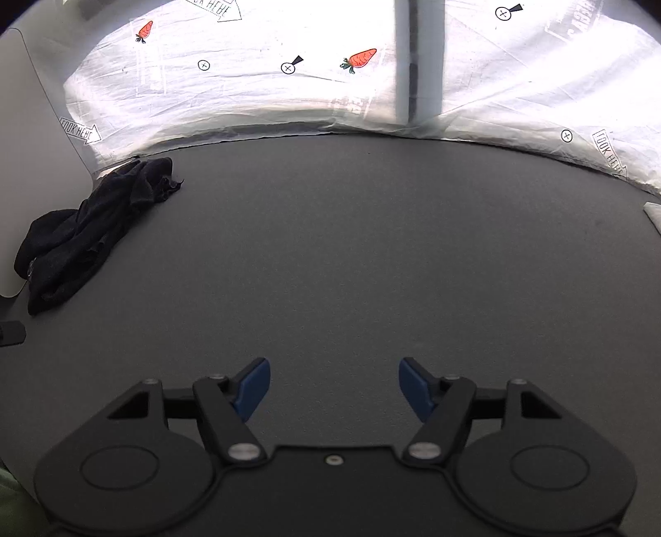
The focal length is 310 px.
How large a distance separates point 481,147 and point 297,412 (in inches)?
21.24

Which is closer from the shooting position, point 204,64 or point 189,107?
point 204,64

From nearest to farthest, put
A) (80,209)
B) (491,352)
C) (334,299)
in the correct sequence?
(491,352), (334,299), (80,209)

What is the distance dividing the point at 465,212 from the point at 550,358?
22.2 centimetres

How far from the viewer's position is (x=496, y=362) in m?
0.254

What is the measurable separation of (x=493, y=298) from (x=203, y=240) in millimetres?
368

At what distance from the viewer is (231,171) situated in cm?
50.0

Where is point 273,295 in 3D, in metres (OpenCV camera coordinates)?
(-0.068, 0.011, 0.324)

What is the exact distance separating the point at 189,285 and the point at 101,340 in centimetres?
14.5

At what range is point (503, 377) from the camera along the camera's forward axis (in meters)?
0.244

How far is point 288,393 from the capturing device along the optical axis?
0.258 meters

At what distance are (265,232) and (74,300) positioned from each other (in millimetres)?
335

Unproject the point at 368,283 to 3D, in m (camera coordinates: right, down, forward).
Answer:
(0.032, -0.002, 0.323)

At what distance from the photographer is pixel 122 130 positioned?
57.1cm

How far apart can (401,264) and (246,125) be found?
1.615 ft

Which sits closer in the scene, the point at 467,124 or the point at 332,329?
the point at 332,329

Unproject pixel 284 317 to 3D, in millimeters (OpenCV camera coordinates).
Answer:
(-54, 31, 306)

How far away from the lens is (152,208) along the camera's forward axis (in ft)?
1.520

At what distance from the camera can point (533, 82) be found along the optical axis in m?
0.379

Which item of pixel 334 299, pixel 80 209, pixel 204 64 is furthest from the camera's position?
pixel 204 64

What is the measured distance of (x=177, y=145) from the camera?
618 mm

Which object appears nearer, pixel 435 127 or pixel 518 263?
pixel 518 263

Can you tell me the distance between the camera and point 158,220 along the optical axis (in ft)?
1.433
